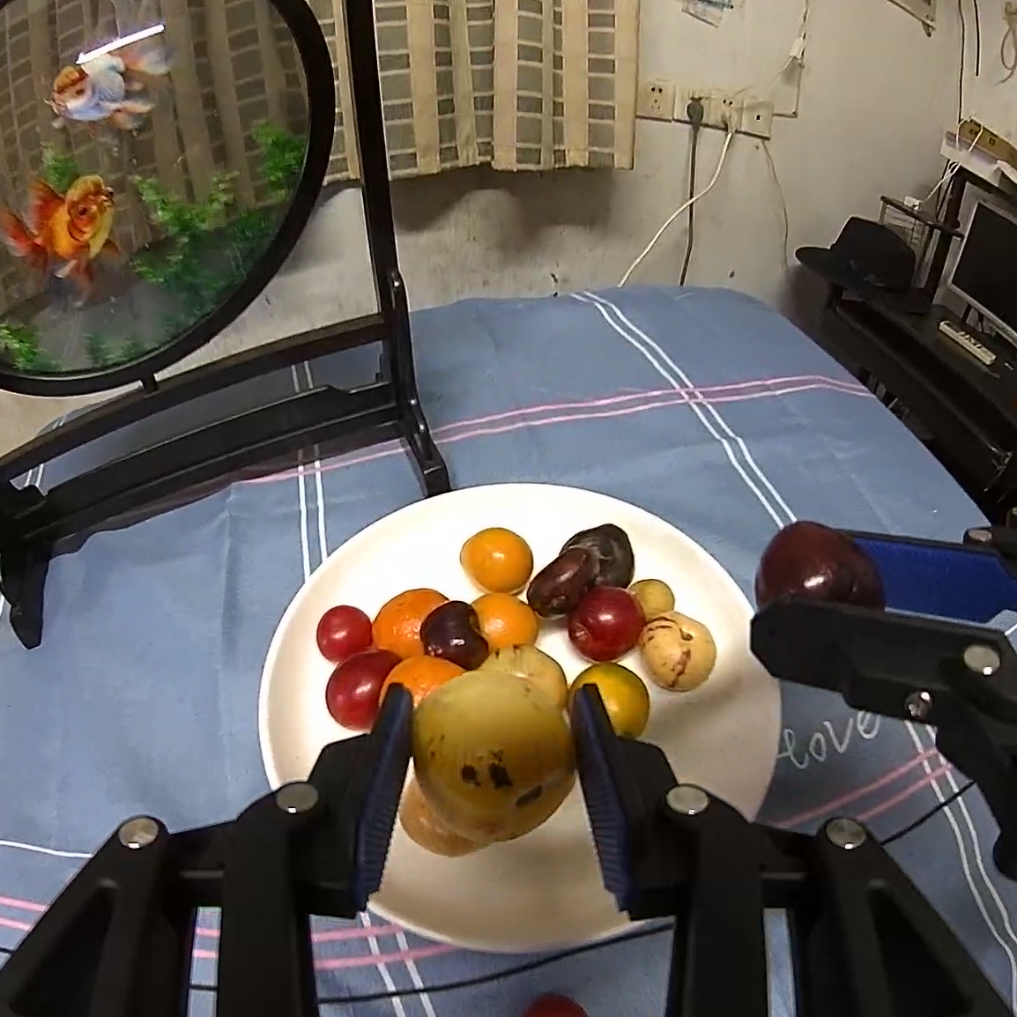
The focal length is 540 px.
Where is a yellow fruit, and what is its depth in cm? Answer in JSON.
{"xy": [491, 758], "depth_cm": 9.8}
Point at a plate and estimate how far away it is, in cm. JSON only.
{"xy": [699, 743], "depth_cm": 24.2}
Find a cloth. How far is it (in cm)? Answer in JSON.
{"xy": [138, 617], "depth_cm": 30.3}
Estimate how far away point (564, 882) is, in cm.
20.3
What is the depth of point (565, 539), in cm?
31.8
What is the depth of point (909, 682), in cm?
6.7
